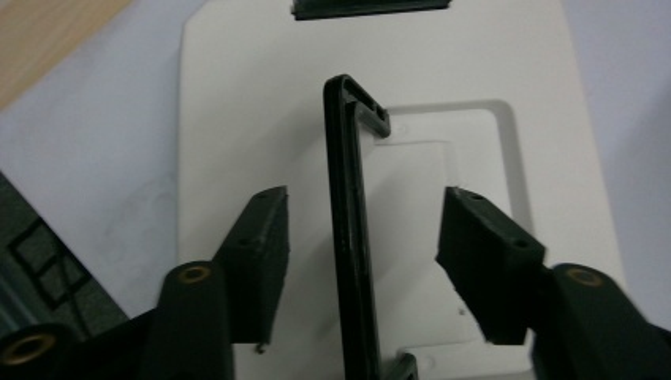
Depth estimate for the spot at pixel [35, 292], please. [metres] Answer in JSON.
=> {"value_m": 0.799}
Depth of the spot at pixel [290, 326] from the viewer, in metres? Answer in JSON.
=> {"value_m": 0.134}
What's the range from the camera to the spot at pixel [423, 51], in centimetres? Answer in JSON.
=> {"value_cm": 15.1}
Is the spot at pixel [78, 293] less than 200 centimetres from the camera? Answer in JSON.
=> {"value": true}
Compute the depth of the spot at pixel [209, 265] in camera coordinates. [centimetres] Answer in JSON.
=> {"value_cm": 6.9}
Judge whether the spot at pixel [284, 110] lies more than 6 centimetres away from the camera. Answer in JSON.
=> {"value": true}
